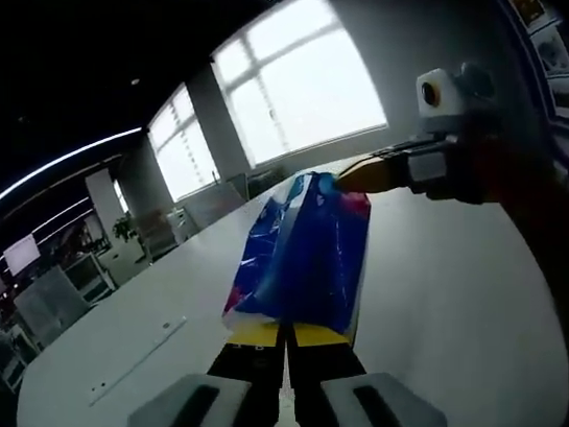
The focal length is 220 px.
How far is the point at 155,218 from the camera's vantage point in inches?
98.64

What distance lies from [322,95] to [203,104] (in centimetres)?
185.0

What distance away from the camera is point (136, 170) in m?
4.82

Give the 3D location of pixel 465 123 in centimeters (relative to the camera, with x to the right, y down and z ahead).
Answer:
(15.1, -7.7, 12.8)

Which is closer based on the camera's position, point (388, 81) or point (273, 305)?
point (273, 305)

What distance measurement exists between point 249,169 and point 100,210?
4.21m

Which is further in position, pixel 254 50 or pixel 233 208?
pixel 254 50

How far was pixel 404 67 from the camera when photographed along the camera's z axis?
1443 mm

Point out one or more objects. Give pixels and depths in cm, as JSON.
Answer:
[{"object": "blue snack bag", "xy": [304, 255], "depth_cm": 13.0}, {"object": "white table", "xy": [452, 299], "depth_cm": 18.9}]

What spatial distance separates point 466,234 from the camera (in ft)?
0.90

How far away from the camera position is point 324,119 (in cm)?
219.1

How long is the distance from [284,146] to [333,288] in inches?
102.38

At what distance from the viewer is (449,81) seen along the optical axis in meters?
0.13

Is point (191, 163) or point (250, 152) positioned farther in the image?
point (191, 163)

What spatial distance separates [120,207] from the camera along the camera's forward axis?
462.2 cm

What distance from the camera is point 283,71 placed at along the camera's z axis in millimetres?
2153

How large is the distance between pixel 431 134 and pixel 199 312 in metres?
0.46

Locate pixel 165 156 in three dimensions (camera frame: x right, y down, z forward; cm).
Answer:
(-243.9, -118.0, 396.0)
